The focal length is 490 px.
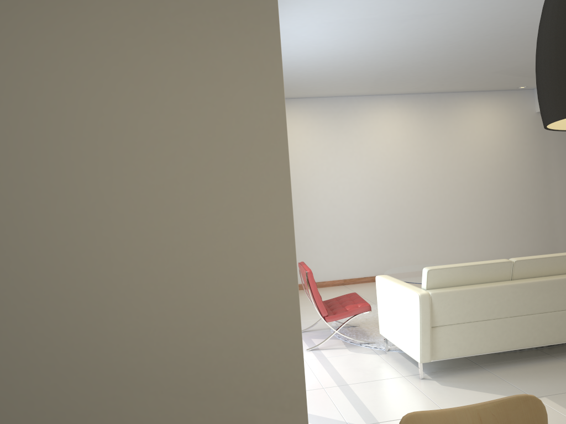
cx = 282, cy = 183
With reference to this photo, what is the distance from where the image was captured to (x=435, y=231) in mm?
8538

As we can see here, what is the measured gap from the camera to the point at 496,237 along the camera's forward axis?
28.7ft

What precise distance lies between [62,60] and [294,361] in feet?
5.35

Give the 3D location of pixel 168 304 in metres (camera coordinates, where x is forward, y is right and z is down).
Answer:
(2.08, -0.49, 0.52)

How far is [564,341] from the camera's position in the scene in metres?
4.24

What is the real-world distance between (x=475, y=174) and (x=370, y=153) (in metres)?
1.99

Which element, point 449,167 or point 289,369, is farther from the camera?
point 449,167

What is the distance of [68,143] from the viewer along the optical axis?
2.04m

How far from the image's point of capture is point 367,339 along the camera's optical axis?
5168 mm

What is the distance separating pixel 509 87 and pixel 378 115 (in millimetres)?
2420

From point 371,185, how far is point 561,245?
3.79m

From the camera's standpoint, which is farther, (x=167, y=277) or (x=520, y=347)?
(x=520, y=347)

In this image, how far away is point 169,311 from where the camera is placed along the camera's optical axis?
2.08 m

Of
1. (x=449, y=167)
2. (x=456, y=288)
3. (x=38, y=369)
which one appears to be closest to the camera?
(x=38, y=369)

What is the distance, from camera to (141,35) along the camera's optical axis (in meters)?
2.10

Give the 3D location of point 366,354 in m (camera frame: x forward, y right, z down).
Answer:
(4.75, 0.81, 1.66)

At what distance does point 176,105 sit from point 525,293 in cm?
340

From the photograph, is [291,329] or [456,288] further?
[456,288]

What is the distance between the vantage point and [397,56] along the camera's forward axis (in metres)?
6.02

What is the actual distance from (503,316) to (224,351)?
2.89 meters

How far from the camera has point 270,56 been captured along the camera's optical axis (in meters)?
2.19

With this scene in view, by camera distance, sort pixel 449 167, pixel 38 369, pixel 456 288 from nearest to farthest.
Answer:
pixel 38 369 < pixel 456 288 < pixel 449 167

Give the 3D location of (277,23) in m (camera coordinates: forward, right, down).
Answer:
(2.21, -0.02, -0.72)
